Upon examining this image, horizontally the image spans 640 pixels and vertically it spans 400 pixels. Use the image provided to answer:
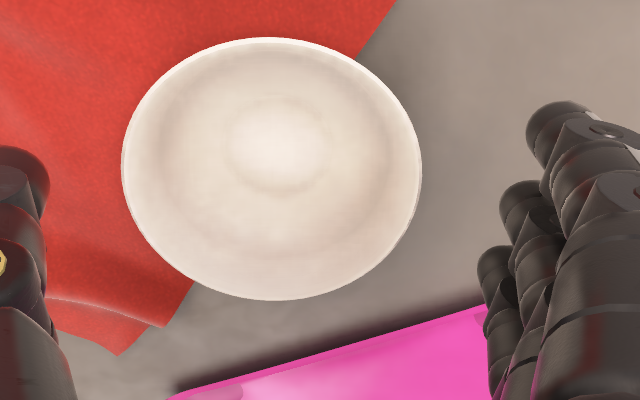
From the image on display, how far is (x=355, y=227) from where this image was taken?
21.2 cm

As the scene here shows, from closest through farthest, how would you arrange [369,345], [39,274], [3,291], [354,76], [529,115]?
[3,291], [39,274], [354,76], [529,115], [369,345]

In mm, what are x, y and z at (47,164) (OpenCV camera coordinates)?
(-131, -17, 214)

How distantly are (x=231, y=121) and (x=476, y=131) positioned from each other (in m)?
0.12

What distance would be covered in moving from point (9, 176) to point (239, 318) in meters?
0.17

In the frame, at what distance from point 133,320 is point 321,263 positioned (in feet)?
0.45

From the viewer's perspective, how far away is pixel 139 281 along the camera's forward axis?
248 millimetres

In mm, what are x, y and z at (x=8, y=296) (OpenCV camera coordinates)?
(-61, 19, 87)

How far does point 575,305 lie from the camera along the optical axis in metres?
0.07

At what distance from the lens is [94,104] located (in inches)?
7.91

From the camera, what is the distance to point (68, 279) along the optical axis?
23.6 centimetres

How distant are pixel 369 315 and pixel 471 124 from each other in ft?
0.44

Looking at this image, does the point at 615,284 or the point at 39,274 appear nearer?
the point at 615,284

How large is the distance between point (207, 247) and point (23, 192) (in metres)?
0.09

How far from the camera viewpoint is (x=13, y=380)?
72 millimetres

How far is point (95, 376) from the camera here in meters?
0.30

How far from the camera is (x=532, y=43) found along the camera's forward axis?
199 millimetres

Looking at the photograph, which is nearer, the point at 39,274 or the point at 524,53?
the point at 39,274

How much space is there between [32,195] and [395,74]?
0.494 feet

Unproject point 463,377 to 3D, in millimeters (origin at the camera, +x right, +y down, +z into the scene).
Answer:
(98, 121, 303)

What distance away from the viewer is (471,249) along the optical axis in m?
0.26

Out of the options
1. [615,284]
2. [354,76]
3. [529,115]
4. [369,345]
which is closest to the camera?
[615,284]

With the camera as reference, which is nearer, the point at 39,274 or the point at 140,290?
the point at 39,274
